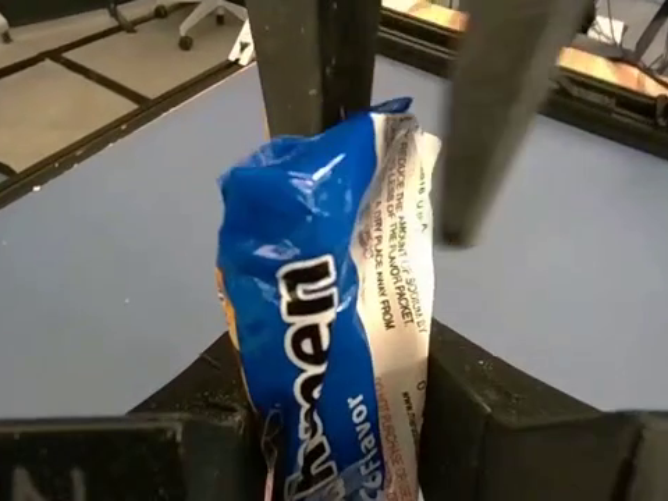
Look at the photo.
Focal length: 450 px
1. Estimate the real-world distance between the spot at pixel (x=109, y=68) and the spot at pixel (x=583, y=347). I need it in millimeters.
I'd say 2071 mm.
2. Please verify whether the lens is less than 4000 mm from the spot at pixel (x=109, y=68).
Yes.
3. Who's farther from the camera here, the spot at pixel (x=52, y=411) or the spot at pixel (x=583, y=347)?
That would be the spot at pixel (x=583, y=347).
4. The spot at pixel (x=52, y=411) from the spot at pixel (x=189, y=189), distance (millimeters)?
My estimate is 151 mm.
5. Tell me the distance from the viewpoint to the spot at pixel (x=189, y=189). I need it in millimeters.
I'd estimate 285 mm.
6. How distant is the spot at pixel (x=593, y=109) from the spot at pixel (x=405, y=35) (millimeters)?
That's roughly 189 mm.
7. Of the two, the spot at pixel (x=16, y=48) and the spot at pixel (x=593, y=109), which is closest to the camera?
The spot at pixel (x=593, y=109) is nearer the lens.
8. In this picture, how far from the camera is the spot at pixel (x=405, y=35) (millimeters)?
Roughly 466 mm from the viewpoint.
